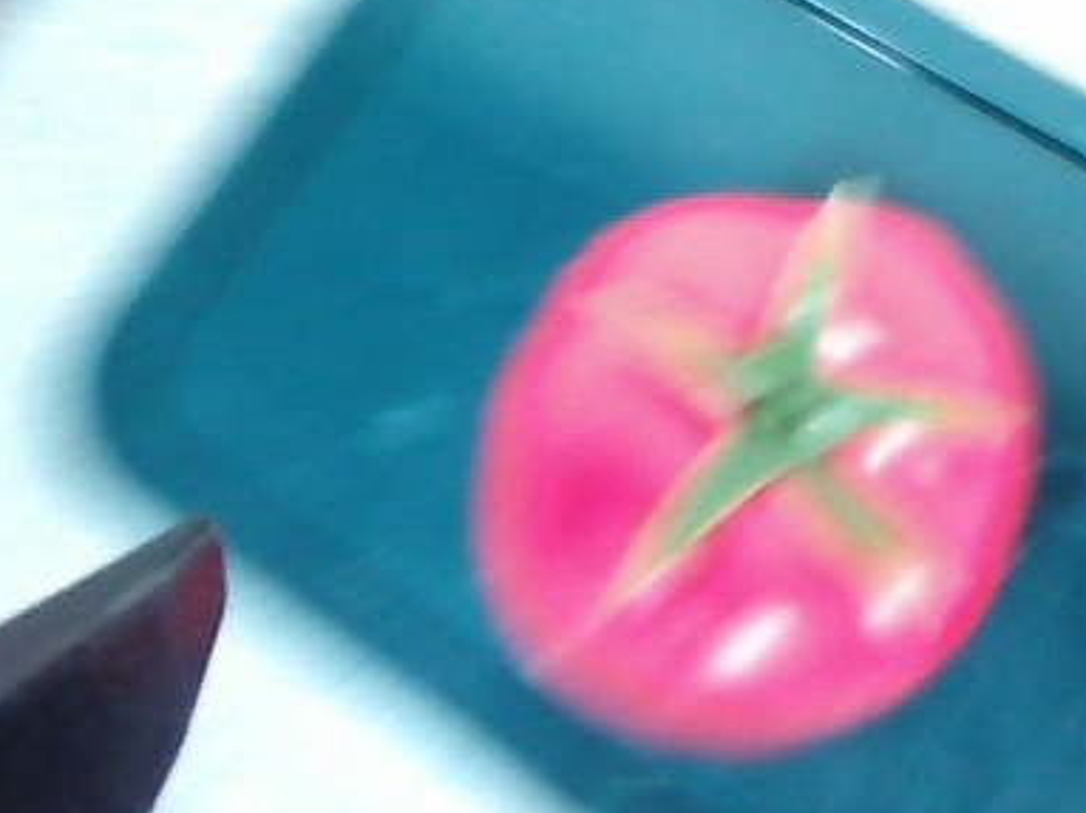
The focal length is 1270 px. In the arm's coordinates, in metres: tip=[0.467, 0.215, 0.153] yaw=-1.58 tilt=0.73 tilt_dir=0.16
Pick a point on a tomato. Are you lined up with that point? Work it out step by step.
Tomato: at (755, 471)
Going straight down, the gripper lands at: (729, 595)
Offset right in the picture ≈ 0.004 m
Offset up in the picture ≈ 0.015 m
Picture right, in the arm's axes = (cos(yaw), sin(yaw)) = (cos(-1.58), sin(-1.58)) = (-0.009, -1.000)
Picture up, in the arm's axes = (-sin(yaw), cos(yaw)) = (1.000, -0.009)
Move = offset right × picture right + offset up × picture up = 0.004 × (-0.009, -1.000) + 0.015 × (1.000, -0.009) = (0.015, -0.004) m
New position = tip + move = (0.467, 0.215) + (0.015, -0.004) = (0.482, 0.211) m
Length of the move = √(0.015² + (-0.004)²) = 0.016 m
Lined up (within 0.02 m)? 0.016 < 0.02, so yes
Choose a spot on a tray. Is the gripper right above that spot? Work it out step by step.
Tray: at (313, 281)
Going straight down, the gripper lands at: (729, 595)
Offset right in the picture ≈ -0.087 m
Offset up in the picture ≈ 0.064 m
Picture right, in the arm's axes = (cos(yaw), sin(yaw)) = (cos(-1.58), sin(-1.58)) = (-0.009, -1.000)
Picture up, in the arm's axes = (-sin(yaw), cos(yaw)) = (1.000, -0.009)
Move = offset right × picture right + offset up × picture up = -0.087 × (-0.009, -1.000) + 0.064 × (1.000, -0.009) = (0.065, 0.086) m
New position = tip + move = (0.467, 0.215) + (0.065, 0.086) = (0.532, 0.301) m
Length of the move = √(0.065² + 0.086²) = 0.108 m
Lined up (within 0.02 m)? 0.108 ≥ 0.02, so no
